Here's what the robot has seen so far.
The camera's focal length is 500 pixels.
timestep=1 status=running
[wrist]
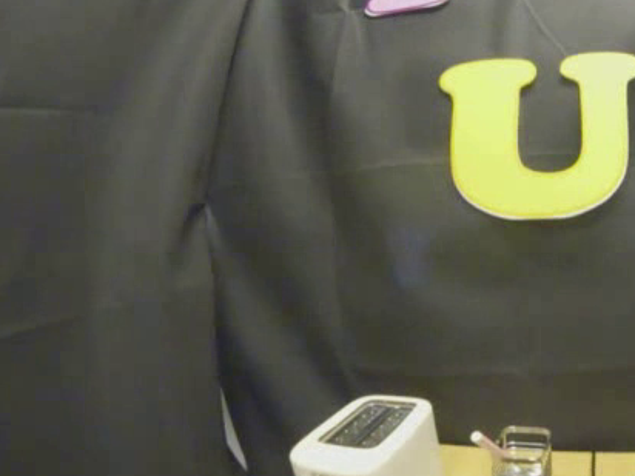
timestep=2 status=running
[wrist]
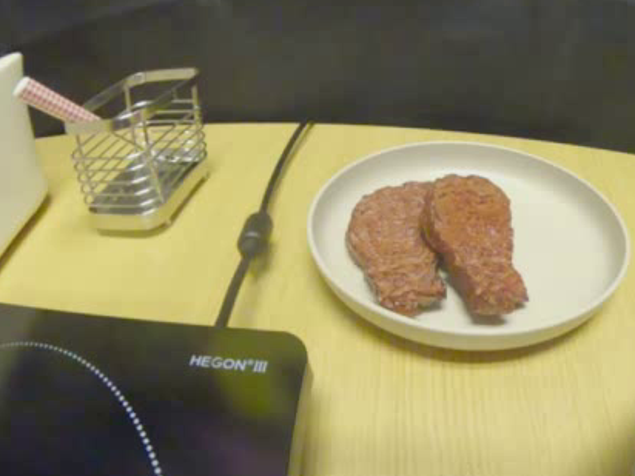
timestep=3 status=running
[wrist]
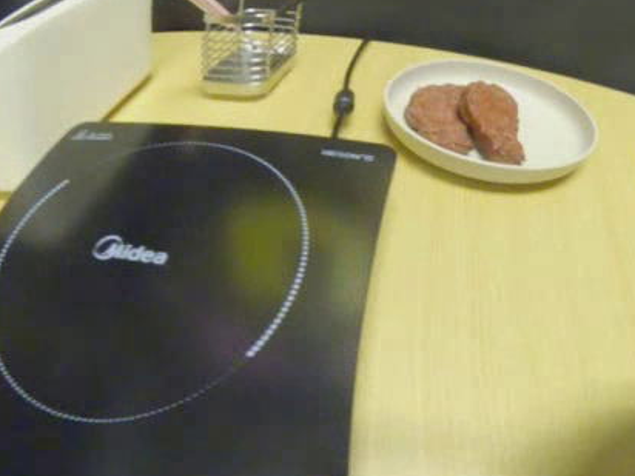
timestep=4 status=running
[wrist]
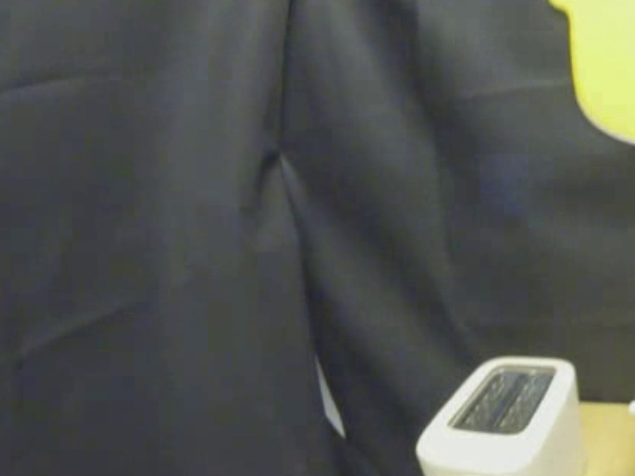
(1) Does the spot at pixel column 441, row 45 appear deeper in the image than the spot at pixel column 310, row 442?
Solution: No
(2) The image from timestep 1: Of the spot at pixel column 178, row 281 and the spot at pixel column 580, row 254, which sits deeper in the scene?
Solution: The spot at pixel column 178, row 281
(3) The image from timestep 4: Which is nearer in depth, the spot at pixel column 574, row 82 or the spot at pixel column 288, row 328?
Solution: The spot at pixel column 574, row 82
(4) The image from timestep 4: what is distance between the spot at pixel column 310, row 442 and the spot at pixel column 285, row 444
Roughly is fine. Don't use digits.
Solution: Six centimetres
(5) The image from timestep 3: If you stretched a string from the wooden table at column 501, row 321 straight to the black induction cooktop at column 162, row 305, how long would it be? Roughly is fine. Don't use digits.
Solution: Twenty-one centimetres
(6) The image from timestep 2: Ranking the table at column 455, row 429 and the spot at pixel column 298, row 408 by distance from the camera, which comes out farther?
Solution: The table at column 455, row 429
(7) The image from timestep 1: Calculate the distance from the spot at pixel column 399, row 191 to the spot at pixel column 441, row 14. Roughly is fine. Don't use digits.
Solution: Thirty-nine centimetres
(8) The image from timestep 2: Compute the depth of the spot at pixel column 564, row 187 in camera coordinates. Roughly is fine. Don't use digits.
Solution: Thirty-four centimetres
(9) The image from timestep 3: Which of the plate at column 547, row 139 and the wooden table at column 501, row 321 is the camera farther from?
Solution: The plate
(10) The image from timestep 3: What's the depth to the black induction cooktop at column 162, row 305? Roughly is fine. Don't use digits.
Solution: Twenty-six centimetres
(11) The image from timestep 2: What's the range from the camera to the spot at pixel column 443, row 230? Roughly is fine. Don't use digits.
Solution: Twenty-nine centimetres
